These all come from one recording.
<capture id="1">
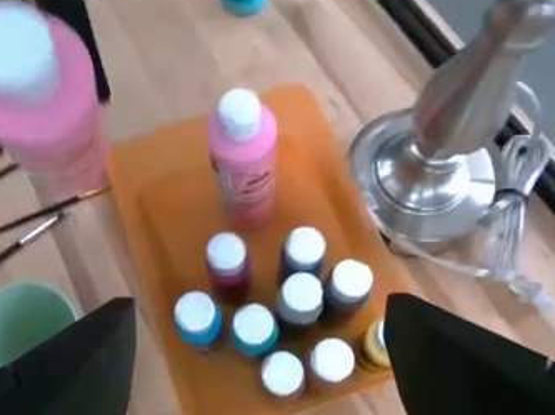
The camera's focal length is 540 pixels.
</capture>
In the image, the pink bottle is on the left.
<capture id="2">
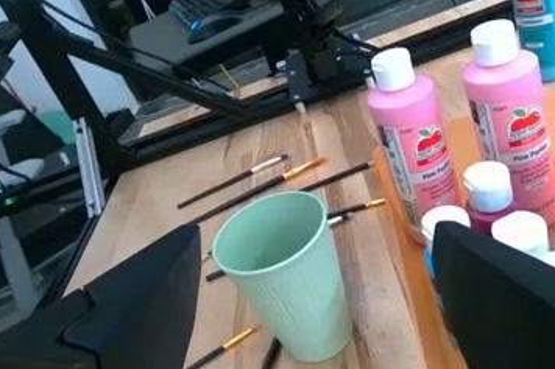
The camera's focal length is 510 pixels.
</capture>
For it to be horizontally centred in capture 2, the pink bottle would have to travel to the left.
